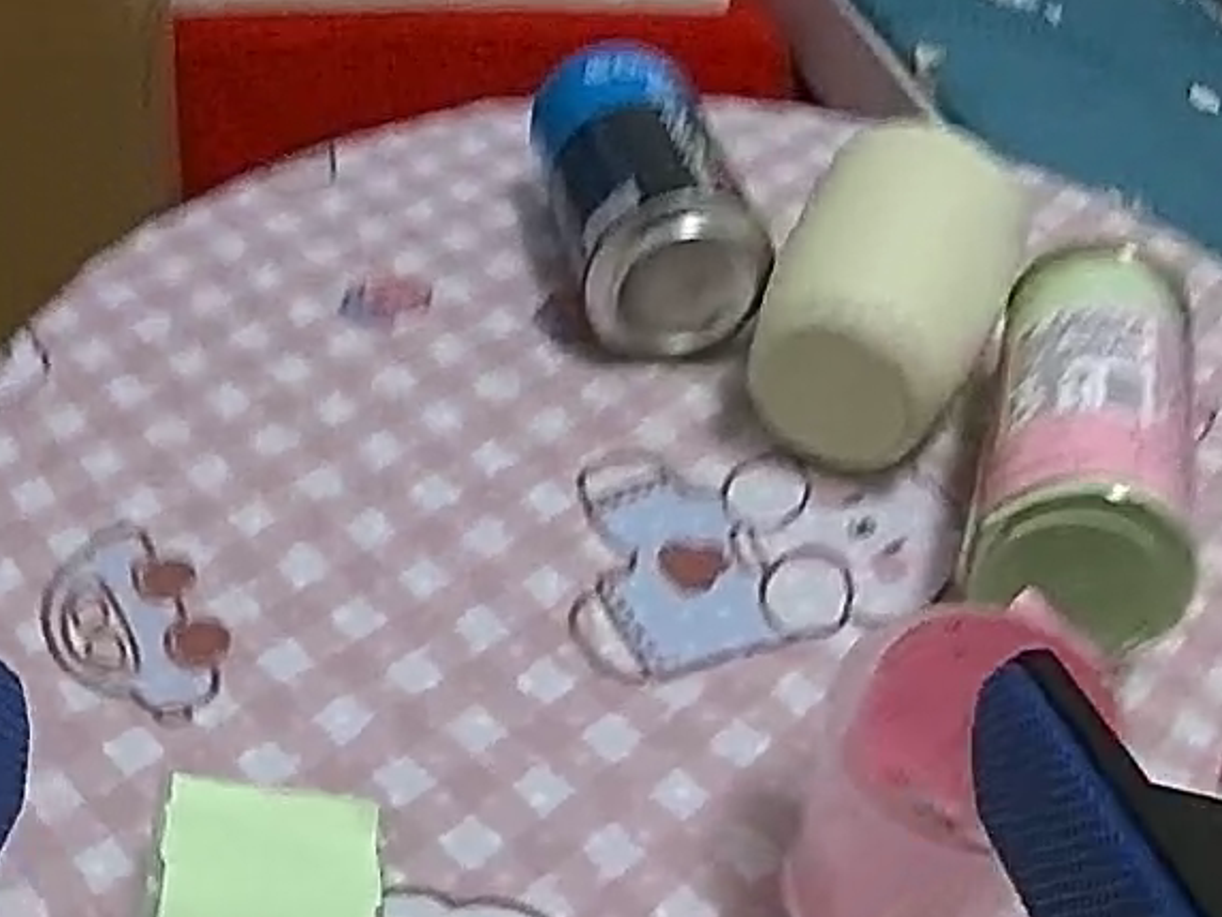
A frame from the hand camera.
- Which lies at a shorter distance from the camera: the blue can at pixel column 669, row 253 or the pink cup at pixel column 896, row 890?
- The pink cup.
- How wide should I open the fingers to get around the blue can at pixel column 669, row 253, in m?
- ~0.061 m.
